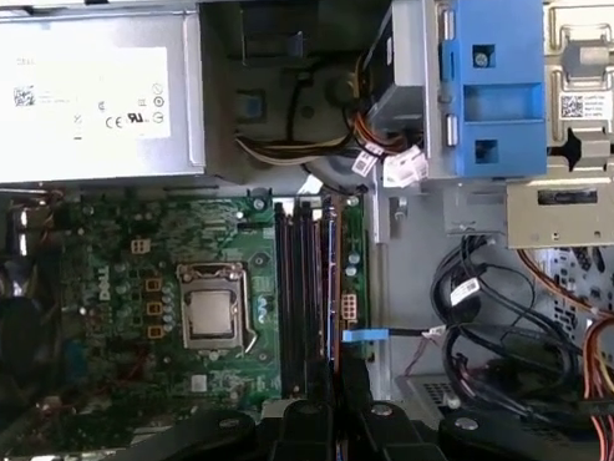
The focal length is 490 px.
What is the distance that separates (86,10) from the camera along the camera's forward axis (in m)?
0.23

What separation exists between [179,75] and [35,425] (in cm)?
27.6

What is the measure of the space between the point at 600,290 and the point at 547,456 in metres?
0.28

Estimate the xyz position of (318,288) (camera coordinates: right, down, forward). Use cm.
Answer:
(0.8, 4.4, 37.4)

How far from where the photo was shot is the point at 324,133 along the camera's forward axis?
384mm

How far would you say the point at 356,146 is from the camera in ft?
1.23

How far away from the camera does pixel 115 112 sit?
232 millimetres

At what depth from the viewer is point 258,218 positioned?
37.9 cm

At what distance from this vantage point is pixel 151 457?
91 mm

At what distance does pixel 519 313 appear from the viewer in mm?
367

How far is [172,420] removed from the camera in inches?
13.65

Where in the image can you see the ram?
(335, 297)

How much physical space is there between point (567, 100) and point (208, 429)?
21.9cm

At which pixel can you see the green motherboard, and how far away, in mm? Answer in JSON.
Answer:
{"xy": [122, 283], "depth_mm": 379}

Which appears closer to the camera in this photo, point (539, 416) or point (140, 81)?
point (140, 81)

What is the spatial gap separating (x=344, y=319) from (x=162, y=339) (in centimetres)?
14.2

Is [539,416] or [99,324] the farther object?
[99,324]

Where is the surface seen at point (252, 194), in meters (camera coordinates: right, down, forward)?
(-0.043, -0.028, 0.386)

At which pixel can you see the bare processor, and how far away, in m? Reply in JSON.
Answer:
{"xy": [211, 314], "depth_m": 0.376}

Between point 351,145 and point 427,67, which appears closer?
point 427,67
